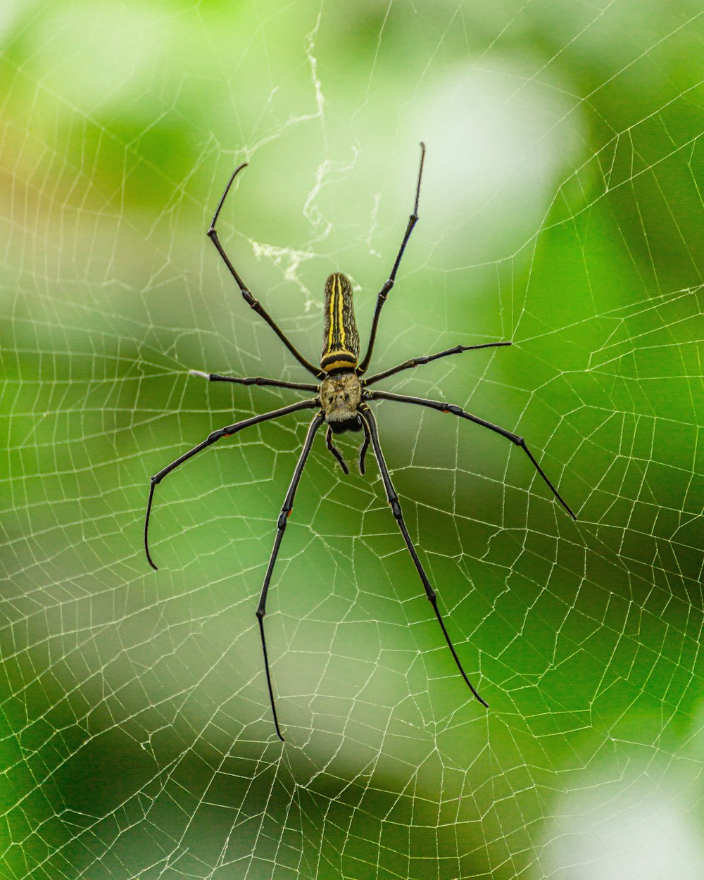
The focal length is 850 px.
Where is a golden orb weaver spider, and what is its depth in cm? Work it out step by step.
Pixel: (338, 407)
Edge pixels: (281, 738), (422, 143)
Apparent size = sqrt((422 - 281)**2 + (738 - 143)**2) = 611 px
Real size ~ 15.0 cm
Distance from the camera = focal length * real size / apparent size = 850 * 15.0 / 611 = 20.9 cm
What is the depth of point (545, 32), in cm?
23.8
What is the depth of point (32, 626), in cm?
28.1
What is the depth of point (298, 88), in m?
0.283
